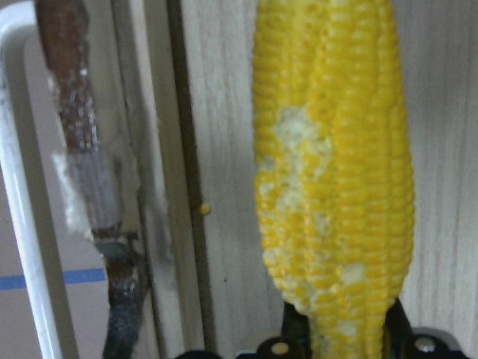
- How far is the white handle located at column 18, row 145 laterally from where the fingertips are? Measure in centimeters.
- 10.6 cm left
